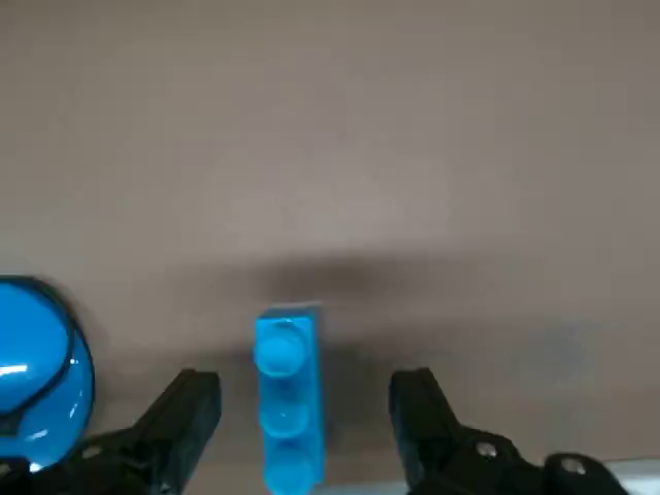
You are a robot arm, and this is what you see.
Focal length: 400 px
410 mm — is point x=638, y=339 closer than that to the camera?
Yep

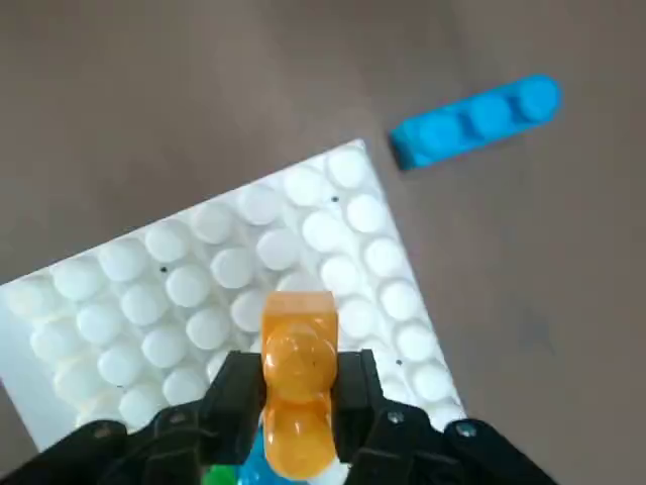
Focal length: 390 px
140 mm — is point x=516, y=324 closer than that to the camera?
Nope

